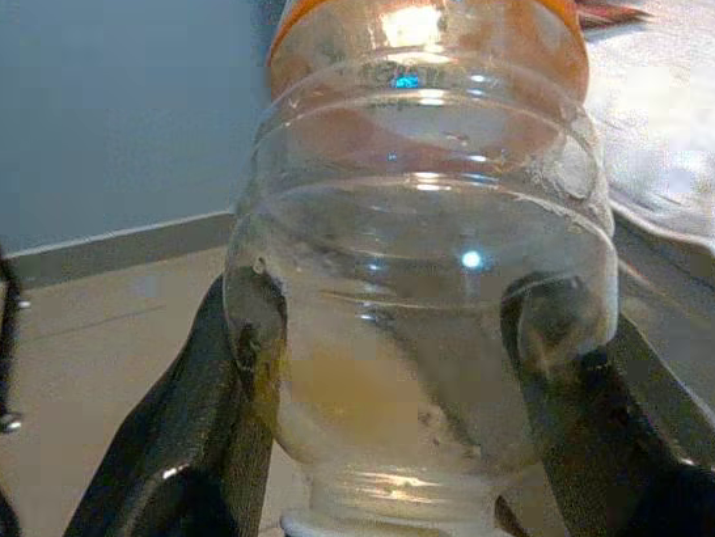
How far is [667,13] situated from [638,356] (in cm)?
95.3

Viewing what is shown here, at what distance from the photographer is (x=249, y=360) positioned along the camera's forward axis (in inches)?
2.85

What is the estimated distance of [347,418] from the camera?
73mm

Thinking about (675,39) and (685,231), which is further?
(675,39)

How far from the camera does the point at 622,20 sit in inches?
28.78

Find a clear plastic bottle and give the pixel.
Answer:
[421, 256]

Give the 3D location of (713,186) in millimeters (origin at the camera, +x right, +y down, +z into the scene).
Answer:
(286, -66, 420)

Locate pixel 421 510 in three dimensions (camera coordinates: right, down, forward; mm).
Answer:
(9, 33, 73)

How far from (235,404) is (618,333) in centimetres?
5.3

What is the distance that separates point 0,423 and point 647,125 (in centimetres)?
104.0

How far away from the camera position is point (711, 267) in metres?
0.376

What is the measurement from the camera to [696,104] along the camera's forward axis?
51.8 centimetres

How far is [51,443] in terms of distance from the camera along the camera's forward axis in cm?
85.9

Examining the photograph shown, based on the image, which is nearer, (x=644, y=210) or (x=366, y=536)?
(x=366, y=536)

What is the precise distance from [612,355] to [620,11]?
2.801 ft

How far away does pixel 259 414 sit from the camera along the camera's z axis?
76 mm

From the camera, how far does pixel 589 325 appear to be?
0.071 metres

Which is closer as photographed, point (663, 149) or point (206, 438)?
point (206, 438)
